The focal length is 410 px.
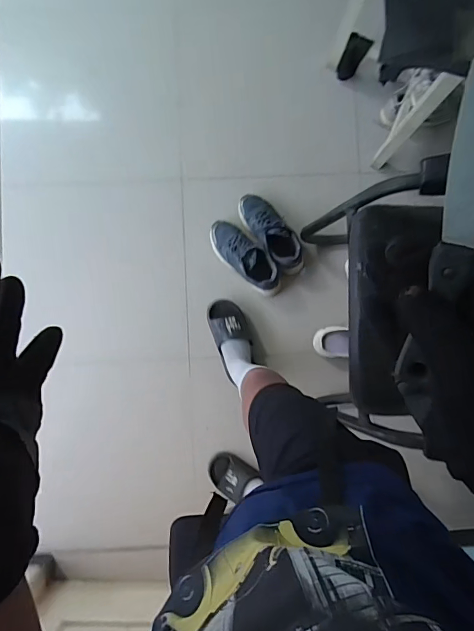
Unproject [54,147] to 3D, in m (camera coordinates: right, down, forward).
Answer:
(-0.615, -0.565, 1.385)

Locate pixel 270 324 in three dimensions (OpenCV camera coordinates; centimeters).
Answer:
(11.2, 3.1, 138.4)

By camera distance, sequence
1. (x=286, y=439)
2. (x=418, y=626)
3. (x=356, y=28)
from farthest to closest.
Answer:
(x=356, y=28)
(x=286, y=439)
(x=418, y=626)

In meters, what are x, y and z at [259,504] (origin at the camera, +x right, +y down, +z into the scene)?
(0.027, 0.220, 0.480)

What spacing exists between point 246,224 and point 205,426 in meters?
0.67

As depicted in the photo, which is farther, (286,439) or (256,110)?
(256,110)

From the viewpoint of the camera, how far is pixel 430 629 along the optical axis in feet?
0.75

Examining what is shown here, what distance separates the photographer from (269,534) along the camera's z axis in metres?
0.36

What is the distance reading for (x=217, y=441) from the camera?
1.32 meters

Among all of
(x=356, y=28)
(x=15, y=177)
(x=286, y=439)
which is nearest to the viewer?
(x=286, y=439)

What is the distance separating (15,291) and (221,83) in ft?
4.38

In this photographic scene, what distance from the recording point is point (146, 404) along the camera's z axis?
134.1cm

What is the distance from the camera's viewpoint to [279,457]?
585mm

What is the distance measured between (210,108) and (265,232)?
1.614ft

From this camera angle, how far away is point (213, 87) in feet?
4.53

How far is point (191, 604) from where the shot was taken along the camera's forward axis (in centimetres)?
36.0

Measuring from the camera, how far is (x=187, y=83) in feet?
4.48

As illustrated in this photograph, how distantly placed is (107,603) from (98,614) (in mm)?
37

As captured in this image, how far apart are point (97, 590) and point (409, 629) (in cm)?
129.0

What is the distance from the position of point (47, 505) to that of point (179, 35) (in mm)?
1550

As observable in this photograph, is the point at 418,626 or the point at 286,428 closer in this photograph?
the point at 418,626

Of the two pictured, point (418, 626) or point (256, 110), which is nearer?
point (418, 626)

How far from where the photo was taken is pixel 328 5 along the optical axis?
4.202 feet
